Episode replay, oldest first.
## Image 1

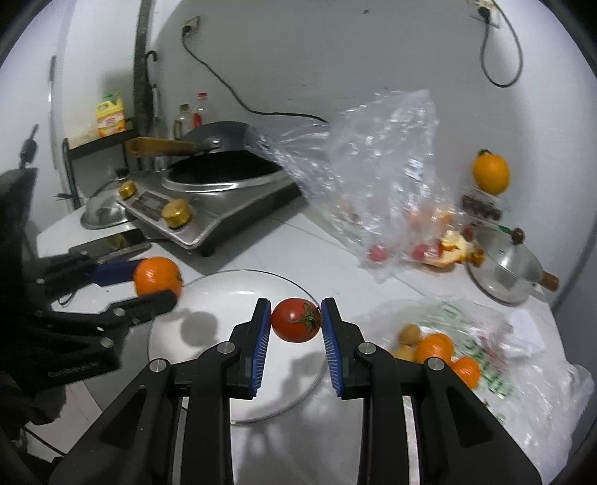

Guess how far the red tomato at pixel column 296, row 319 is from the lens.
11.3 centimetres
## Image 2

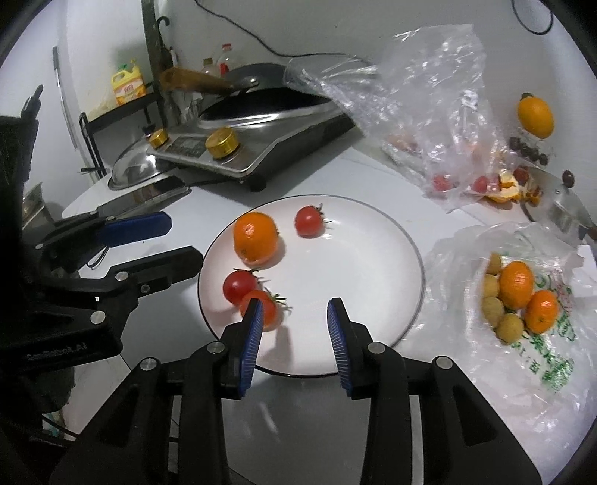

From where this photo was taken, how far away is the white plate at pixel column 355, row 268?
19.7 centimetres
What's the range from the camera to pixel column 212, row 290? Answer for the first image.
25.6 centimetres
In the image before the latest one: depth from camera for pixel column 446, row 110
40.4 centimetres
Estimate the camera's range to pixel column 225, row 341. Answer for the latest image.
8.2 centimetres
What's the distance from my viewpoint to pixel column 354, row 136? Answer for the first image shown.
28.1 centimetres
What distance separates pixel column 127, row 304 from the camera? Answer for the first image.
11.7 centimetres
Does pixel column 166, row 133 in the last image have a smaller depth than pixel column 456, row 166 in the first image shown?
Yes
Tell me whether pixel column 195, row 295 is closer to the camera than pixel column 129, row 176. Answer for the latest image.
Yes
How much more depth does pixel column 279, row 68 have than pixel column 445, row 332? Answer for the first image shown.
33.6 centimetres
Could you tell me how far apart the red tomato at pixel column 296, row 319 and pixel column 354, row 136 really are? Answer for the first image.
26.3 centimetres
